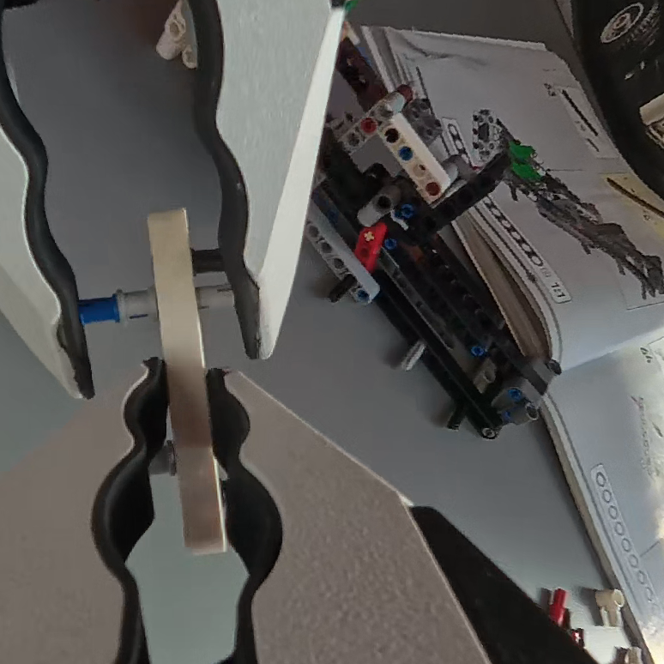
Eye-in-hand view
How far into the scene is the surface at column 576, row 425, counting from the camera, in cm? roughly 35 centimeters
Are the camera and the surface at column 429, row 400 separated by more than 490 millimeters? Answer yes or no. no
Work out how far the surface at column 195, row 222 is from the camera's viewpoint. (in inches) roughly 10 inches
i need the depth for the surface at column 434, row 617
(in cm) roughly 8 centimeters
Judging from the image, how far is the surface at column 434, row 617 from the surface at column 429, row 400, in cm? roughly 22 centimeters
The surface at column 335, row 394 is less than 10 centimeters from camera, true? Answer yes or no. no
